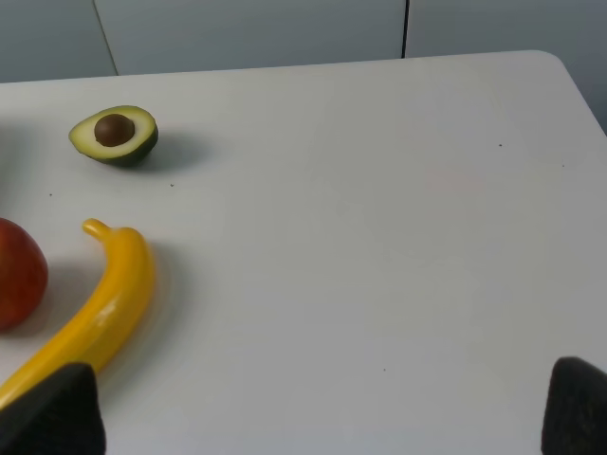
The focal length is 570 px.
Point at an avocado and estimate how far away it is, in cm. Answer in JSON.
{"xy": [115, 134], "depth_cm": 52.5}
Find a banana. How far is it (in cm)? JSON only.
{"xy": [105, 303], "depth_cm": 41.2}
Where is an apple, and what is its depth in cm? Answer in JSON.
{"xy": [20, 275], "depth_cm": 41.3}
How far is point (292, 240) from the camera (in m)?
0.49
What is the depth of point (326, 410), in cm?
38.5
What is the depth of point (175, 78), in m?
0.66
